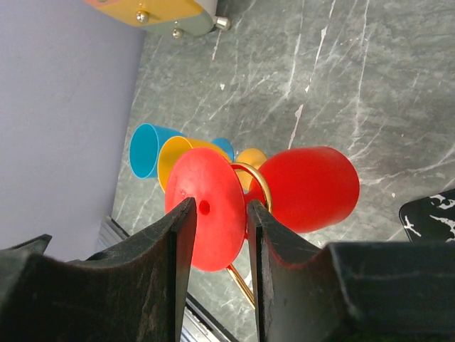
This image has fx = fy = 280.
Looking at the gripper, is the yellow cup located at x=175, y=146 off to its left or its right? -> left
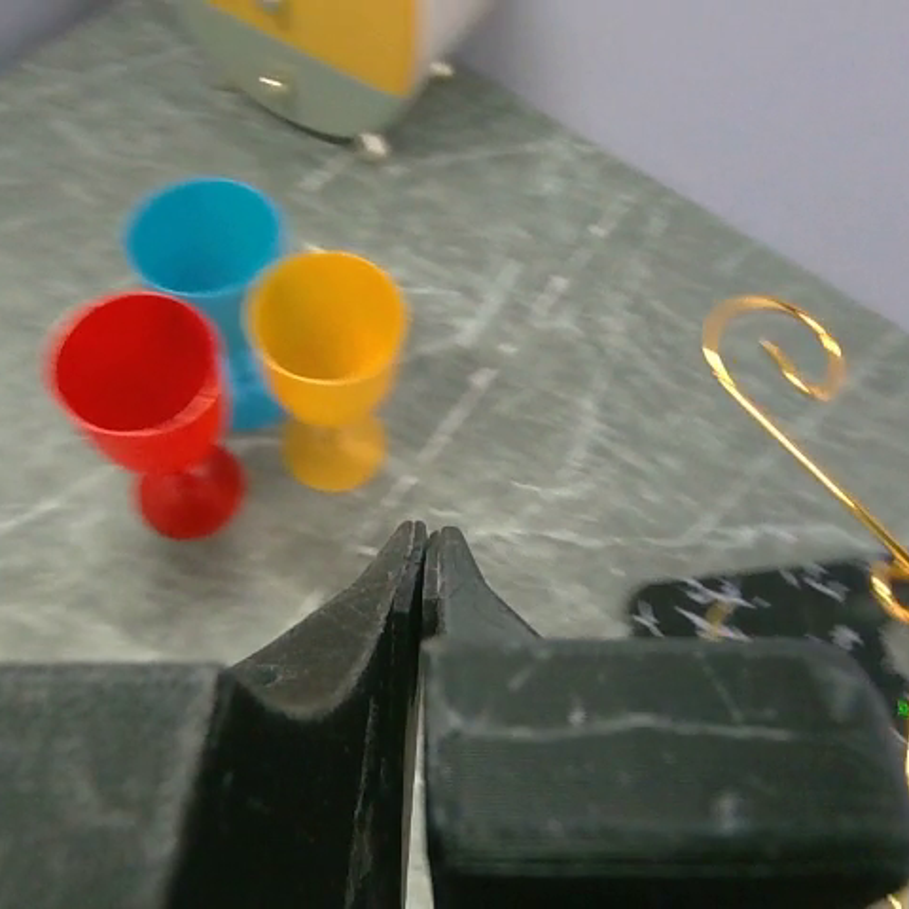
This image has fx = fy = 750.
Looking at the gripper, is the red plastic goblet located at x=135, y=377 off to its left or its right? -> left
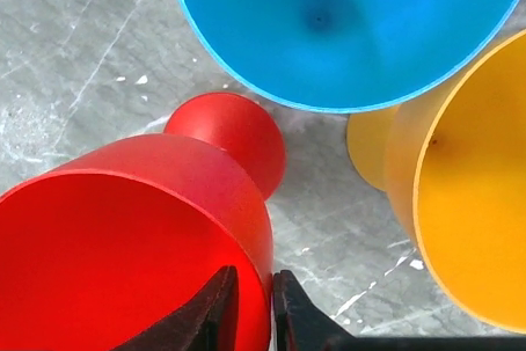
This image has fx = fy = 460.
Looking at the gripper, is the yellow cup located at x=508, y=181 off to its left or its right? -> right
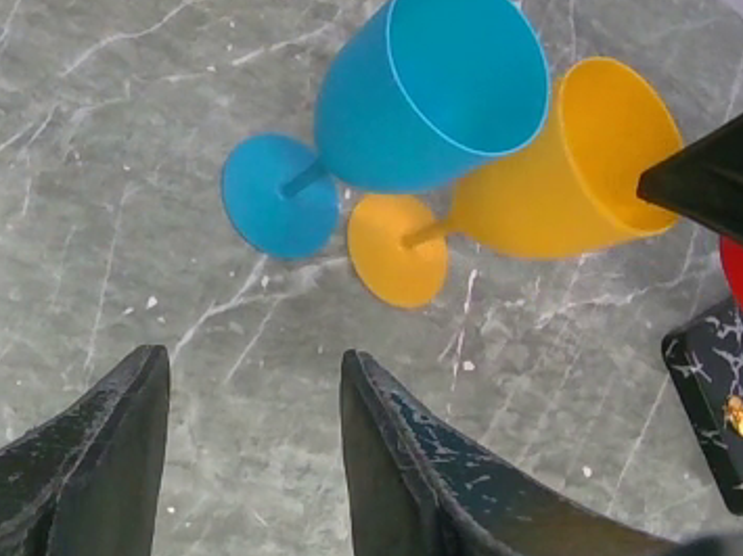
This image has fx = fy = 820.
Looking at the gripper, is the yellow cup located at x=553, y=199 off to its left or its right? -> right
